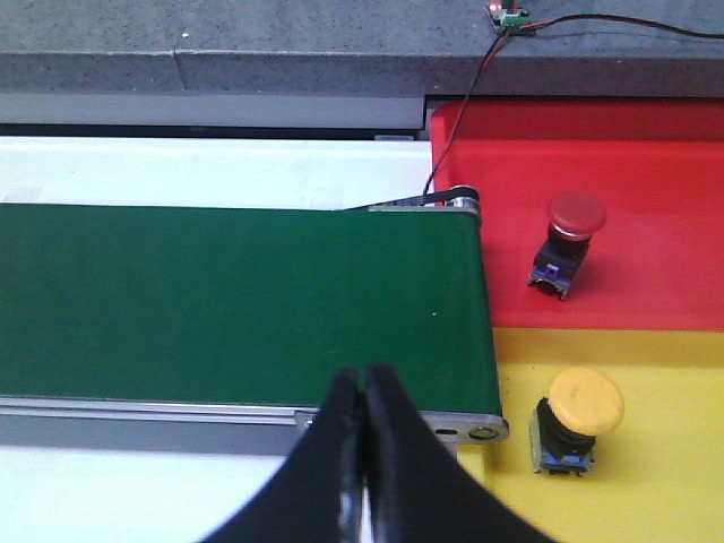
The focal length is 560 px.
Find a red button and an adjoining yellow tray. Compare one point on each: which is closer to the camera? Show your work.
Red button: at (577, 214), depth ≈ 37.0 cm
Adjoining yellow tray: at (654, 487), depth ≈ 33.3 cm
Compare the depths: 33.3 < 37.0
Answer: adjoining yellow tray
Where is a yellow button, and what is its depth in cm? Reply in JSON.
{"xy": [584, 398], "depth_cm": 29.2}
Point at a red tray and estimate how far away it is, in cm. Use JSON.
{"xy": [647, 155], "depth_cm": 52.3}
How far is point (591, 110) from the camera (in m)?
0.513
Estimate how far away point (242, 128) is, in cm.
56.3
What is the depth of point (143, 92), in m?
0.520
